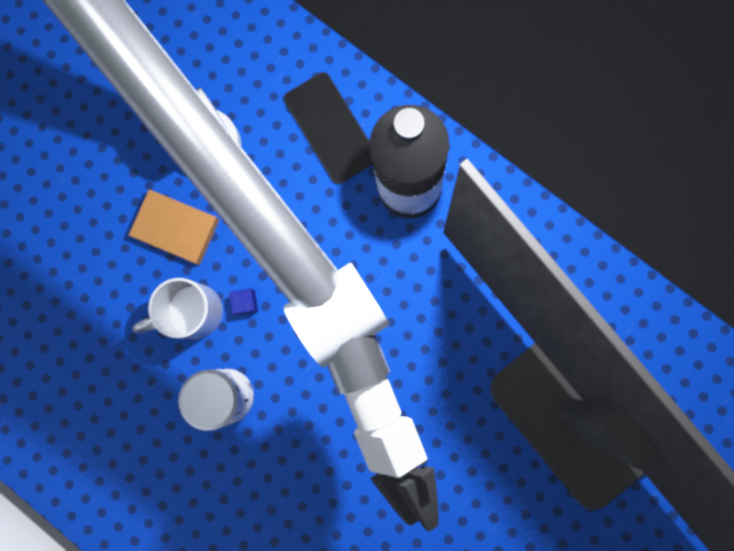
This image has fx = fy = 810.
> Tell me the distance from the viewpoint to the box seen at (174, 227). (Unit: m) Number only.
1.111
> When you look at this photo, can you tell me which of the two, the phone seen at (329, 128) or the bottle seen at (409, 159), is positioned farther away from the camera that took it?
phone
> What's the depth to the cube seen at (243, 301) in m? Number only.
1.088
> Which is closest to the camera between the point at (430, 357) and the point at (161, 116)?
point at (161, 116)
